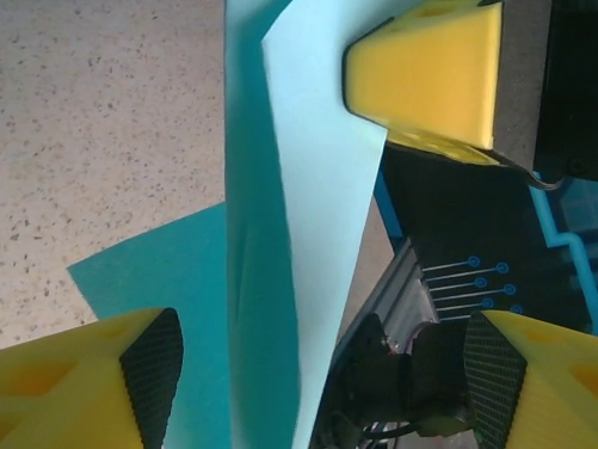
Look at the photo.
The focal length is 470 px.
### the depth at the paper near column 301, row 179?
The paper near column 301, row 179 sits 10.0 cm from the camera.

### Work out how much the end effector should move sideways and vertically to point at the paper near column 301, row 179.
The gripper is lined up with the paper near column 301, row 179 once it moves 0.5 cm to the left and 2.4 cm up.

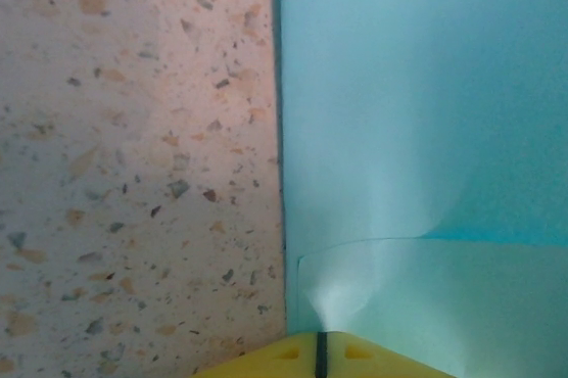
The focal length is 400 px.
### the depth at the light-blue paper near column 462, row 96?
The light-blue paper sits 8.1 cm from the camera.

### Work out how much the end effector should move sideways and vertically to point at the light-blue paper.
The gripper is lined up with the light-blue paper once it moves 2.8 cm to the right and 5.6 cm up.

